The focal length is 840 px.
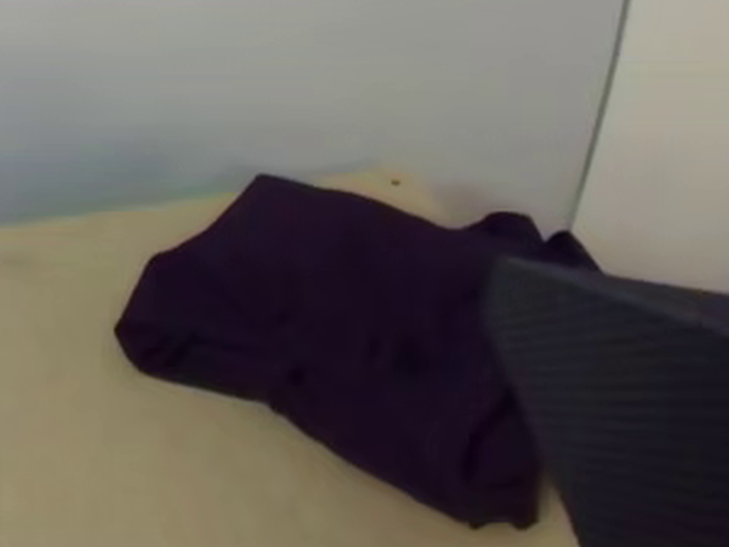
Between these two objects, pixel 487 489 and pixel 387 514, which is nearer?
pixel 487 489

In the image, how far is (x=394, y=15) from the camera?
0.65m

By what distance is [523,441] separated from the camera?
15.39 inches

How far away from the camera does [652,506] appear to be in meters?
0.08

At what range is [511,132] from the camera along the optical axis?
80.6 cm

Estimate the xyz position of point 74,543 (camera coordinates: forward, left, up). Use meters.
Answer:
(0.389, 0.138, -0.142)

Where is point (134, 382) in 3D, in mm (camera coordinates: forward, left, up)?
(472, 130, -67)

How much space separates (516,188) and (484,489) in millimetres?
521

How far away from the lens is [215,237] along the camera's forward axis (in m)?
0.49

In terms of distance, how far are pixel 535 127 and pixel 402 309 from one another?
0.42m

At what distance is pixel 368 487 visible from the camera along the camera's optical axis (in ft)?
1.44

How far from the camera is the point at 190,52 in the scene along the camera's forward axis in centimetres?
59.4

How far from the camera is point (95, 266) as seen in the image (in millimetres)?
537

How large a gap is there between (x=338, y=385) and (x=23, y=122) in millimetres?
315

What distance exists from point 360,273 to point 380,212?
1.92 inches

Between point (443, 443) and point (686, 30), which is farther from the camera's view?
point (686, 30)

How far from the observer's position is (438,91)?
2.391 feet

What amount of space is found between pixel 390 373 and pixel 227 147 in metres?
0.30

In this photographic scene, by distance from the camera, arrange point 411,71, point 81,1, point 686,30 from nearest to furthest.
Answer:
point 81,1, point 411,71, point 686,30

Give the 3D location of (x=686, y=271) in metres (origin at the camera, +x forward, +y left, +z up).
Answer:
(1.161, -0.469, -0.016)

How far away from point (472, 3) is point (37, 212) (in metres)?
0.40

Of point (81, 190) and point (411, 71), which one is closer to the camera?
point (81, 190)

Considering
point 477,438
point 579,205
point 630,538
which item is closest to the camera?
point 630,538
